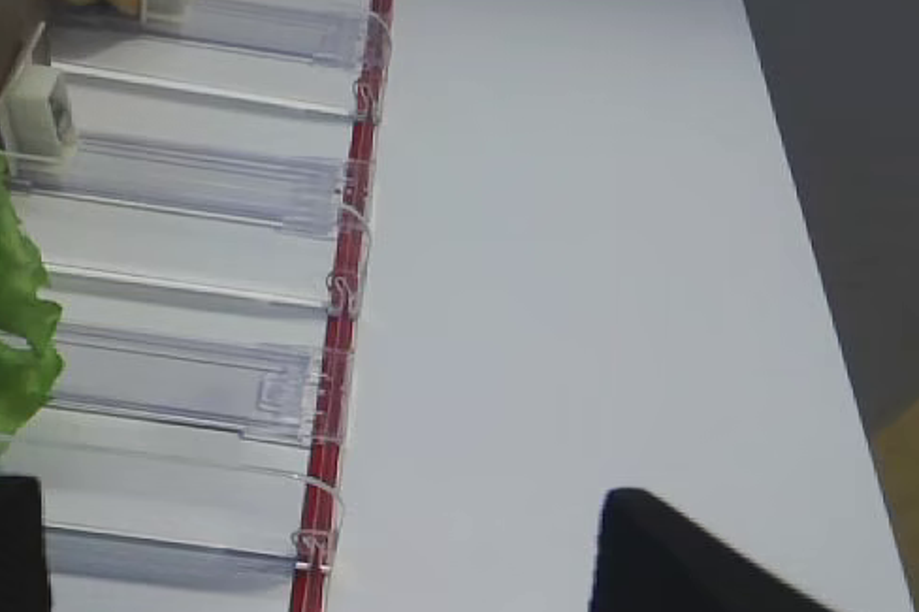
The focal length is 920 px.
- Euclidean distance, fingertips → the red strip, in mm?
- about 216 mm
